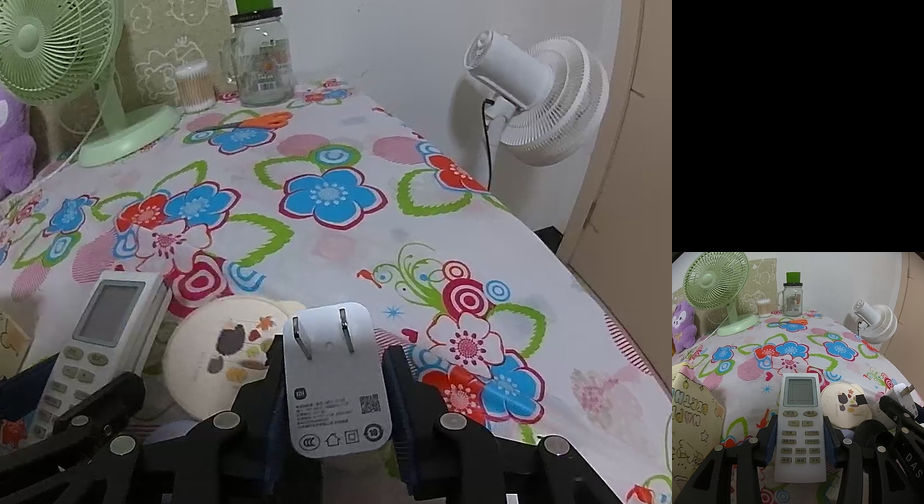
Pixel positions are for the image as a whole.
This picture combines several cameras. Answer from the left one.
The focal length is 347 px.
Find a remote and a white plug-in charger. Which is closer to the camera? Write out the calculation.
Remote: pixel (108, 332), depth ≈ 13.5 cm
White plug-in charger: pixel (337, 384), depth ≈ 9.3 cm
Depths: 9.3 < 13.5
Answer: white plug-in charger
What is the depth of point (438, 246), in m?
0.22
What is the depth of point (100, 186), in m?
0.33
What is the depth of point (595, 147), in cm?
85.2
